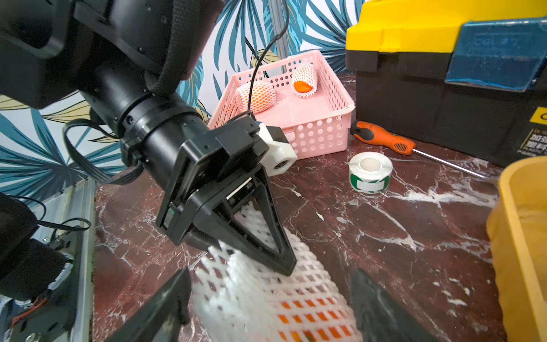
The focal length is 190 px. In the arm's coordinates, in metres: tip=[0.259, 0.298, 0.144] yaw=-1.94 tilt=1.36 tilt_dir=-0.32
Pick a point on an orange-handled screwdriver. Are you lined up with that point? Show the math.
Orange-handled screwdriver: pixel (367, 132)
Going straight down, the gripper lands at: (287, 313)
Offset right in the picture ≈ 0.145 m
Offset up in the picture ≈ 0.245 m
Picture right, in the arm's axes = (cos(yaw), sin(yaw)) = (cos(-1.94), sin(-1.94)) = (-0.361, -0.933)
Picture up, in the arm's axes = (-sin(yaw), cos(yaw)) = (0.933, -0.361)
Move = offset right * picture right + offset up * picture up = 0.145 * (-0.361, -0.933) + 0.245 * (0.933, -0.361) = (0.176, -0.224) m
Target = tip + move = (0.259, 0.298) + (0.176, -0.224) = (0.435, 0.074) m
Length of the move = sqrt(0.176^2 + (-0.224)^2) = 0.285 m
Lined up (within 0.02 m)? 0.285 >= 0.02, so no
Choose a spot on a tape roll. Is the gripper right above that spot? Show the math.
Tape roll: pixel (371, 166)
Going straight down, the gripper lands at: (287, 313)
Offset right in the picture ≈ 0.123 m
Offset up in the picture ≈ 0.171 m
Picture right, in the arm's axes = (cos(yaw), sin(yaw)) = (cos(-1.94), sin(-1.94)) = (-0.361, -0.933)
Picture up, in the arm's axes = (-sin(yaw), cos(yaw)) = (0.933, -0.361)
Move = offset right * picture right + offset up * picture up = 0.123 * (-0.361, -0.933) + 0.171 * (0.933, -0.361) = (0.115, -0.176) m
Target = tip + move = (0.259, 0.298) + (0.115, -0.176) = (0.374, 0.122) m
Length of the move = sqrt(0.115^2 + (-0.176)^2) = 0.210 m
Lined up (within 0.02 m)? 0.210 >= 0.02, so no
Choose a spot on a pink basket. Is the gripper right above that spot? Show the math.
Pink basket: pixel (314, 119)
Going straight down, the gripper lands at: (287, 313)
Offset right in the picture ≈ 0.057 m
Offset up in the picture ≈ 0.223 m
Picture right, in the arm's axes = (cos(yaw), sin(yaw)) = (cos(-1.94), sin(-1.94)) = (-0.361, -0.933)
Picture up, in the arm's axes = (-sin(yaw), cos(yaw)) = (0.933, -0.361)
Move = offset right * picture right + offset up * picture up = 0.057 * (-0.361, -0.933) + 0.223 * (0.933, -0.361) = (0.187, -0.134) m
Target = tip + move = (0.259, 0.298) + (0.187, -0.134) = (0.446, 0.164) m
Length of the move = sqrt(0.187^2 + (-0.134)^2) = 0.230 m
Lined up (within 0.02 m)? 0.230 >= 0.02, so no
